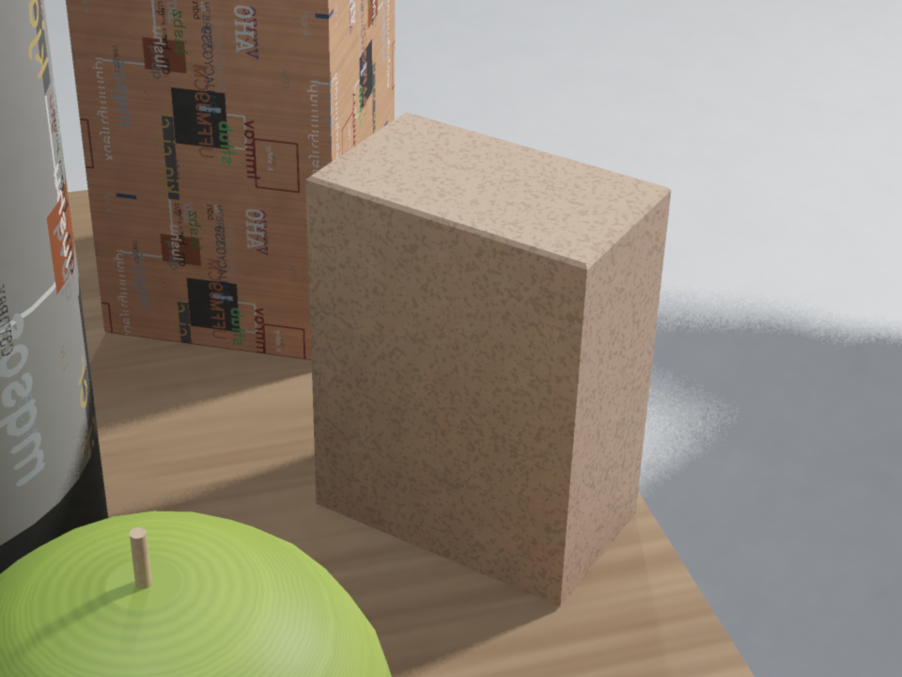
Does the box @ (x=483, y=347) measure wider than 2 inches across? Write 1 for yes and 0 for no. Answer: 1
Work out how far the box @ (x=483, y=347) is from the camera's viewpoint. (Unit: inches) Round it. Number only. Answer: 13
